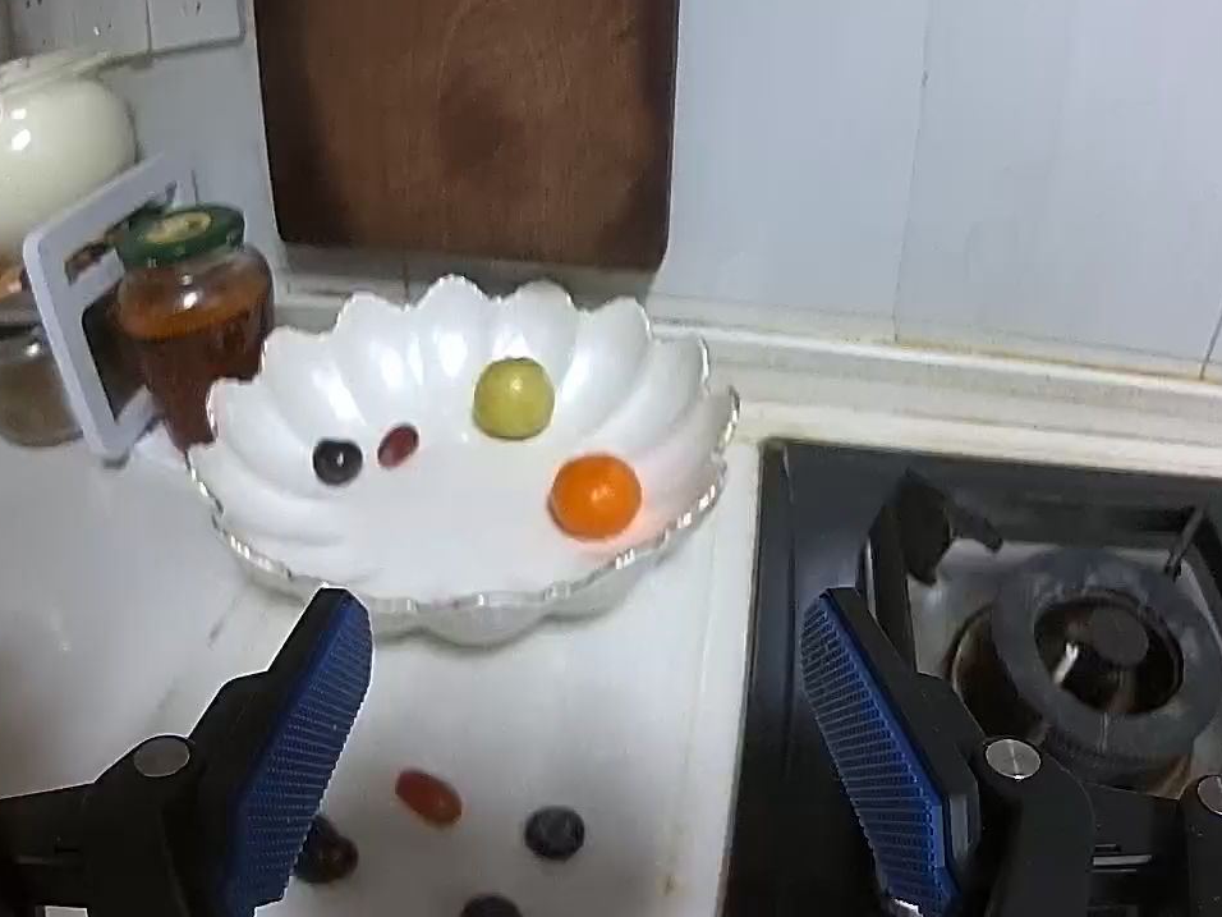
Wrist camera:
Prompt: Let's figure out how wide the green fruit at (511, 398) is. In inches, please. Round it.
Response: 2 inches.

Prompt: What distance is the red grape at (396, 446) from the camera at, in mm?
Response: 448 millimeters.

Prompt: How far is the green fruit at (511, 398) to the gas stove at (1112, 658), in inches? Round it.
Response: 13 inches.

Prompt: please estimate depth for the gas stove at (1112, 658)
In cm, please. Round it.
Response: 26 centimeters.

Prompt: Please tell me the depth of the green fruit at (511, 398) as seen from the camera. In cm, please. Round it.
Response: 45 centimeters.

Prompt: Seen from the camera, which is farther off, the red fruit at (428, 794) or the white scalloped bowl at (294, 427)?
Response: The white scalloped bowl.

